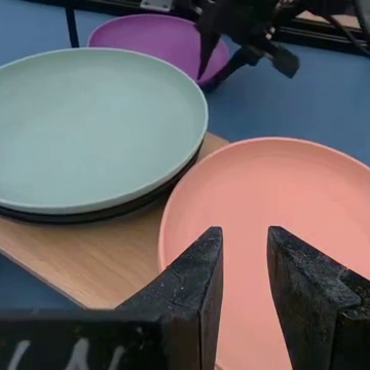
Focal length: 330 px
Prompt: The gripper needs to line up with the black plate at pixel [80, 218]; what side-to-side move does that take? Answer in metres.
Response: 0.093 metres left

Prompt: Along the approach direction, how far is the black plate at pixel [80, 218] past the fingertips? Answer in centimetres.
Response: 8.9 centimetres

